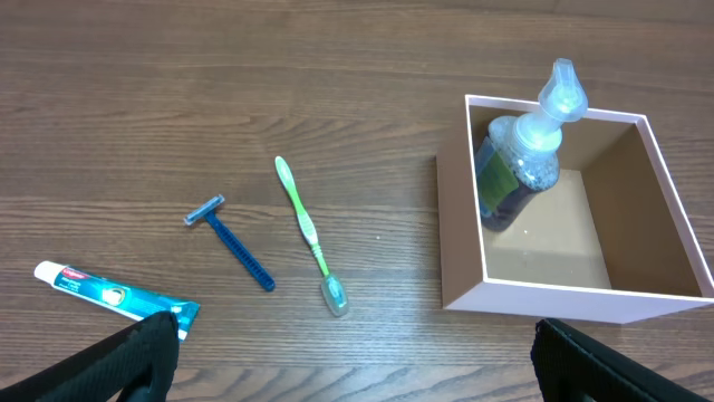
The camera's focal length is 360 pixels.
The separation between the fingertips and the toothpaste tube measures 11.9 in.
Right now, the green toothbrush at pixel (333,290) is 9.5 in from the gripper tips.
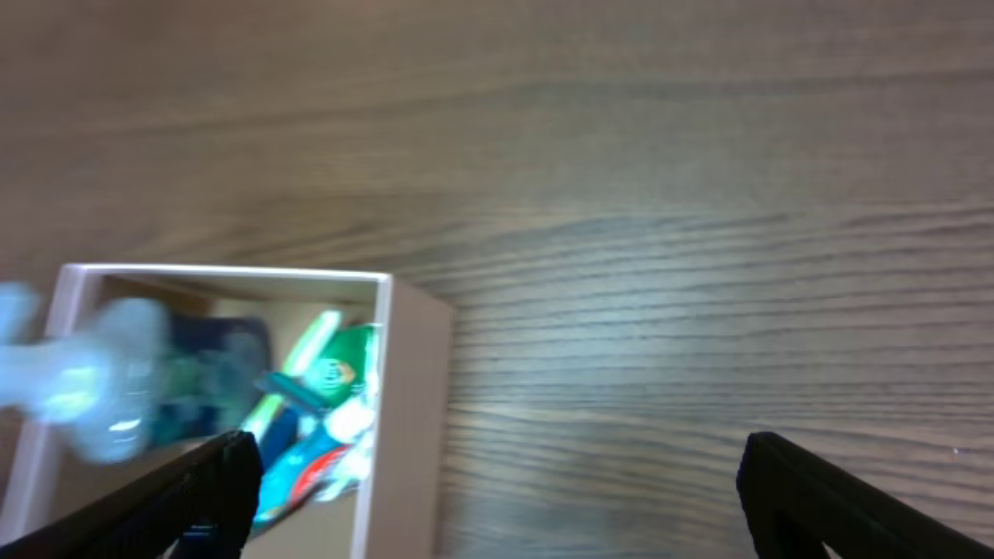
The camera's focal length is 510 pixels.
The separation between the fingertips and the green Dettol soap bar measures 8.9 in.
